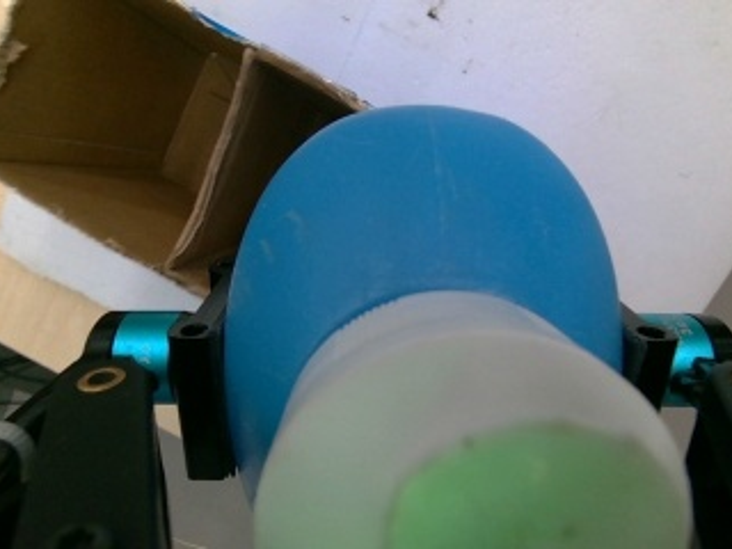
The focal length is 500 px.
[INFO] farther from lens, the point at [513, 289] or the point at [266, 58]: the point at [266, 58]
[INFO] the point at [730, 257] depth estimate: 33.7 cm
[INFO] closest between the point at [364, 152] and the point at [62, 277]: the point at [364, 152]
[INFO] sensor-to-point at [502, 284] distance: 8.8 cm
